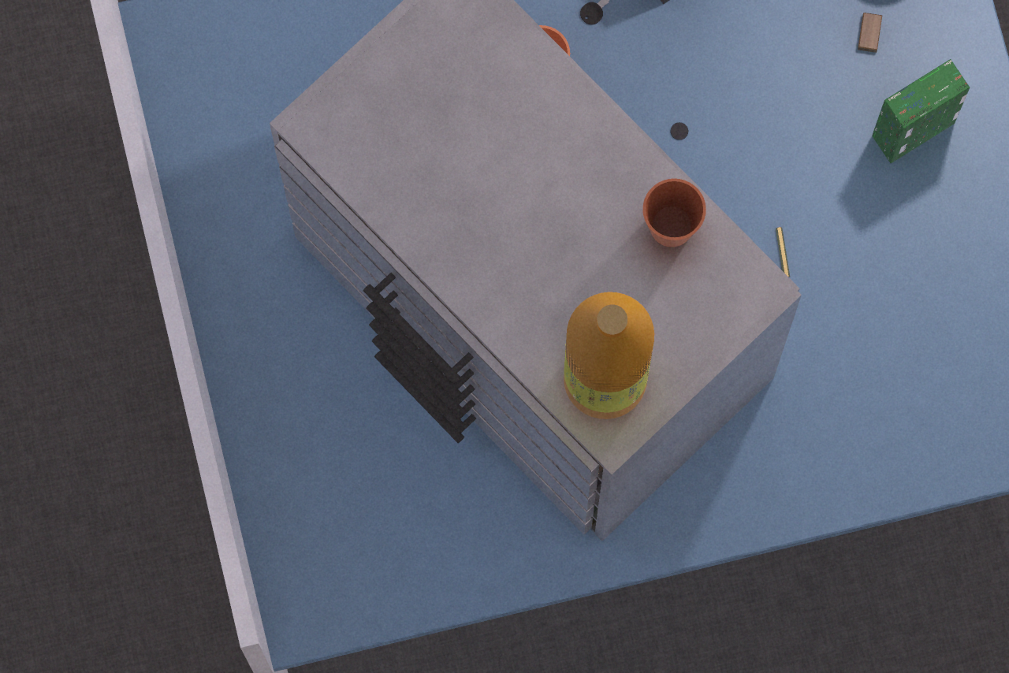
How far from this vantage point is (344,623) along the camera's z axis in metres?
4.835

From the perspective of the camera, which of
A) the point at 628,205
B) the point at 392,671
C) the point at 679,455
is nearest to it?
the point at 628,205

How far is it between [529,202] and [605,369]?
0.342m

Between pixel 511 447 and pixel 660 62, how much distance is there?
1.718ft

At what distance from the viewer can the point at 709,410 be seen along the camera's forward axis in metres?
4.633

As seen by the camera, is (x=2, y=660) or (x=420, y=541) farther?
(x=2, y=660)

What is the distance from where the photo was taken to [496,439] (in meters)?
4.826

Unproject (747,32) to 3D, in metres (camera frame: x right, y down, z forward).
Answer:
(0.289, -0.361, 4.972)

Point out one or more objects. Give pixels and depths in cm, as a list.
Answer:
- bottle [608, 355]: 414.0 cm
- coin [679, 131]: 494.6 cm

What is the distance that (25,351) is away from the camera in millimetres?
5550

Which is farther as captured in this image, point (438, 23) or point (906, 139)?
point (906, 139)

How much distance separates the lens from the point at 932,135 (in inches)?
194.24

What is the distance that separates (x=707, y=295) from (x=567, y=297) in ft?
0.484

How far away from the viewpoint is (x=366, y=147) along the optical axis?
14.612 feet

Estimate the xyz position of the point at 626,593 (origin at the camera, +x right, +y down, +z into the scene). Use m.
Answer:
(0.160, 0.336, 5.487)

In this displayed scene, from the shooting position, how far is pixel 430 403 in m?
4.828

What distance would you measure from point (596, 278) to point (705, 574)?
1141mm

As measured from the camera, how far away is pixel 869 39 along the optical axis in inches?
195.13
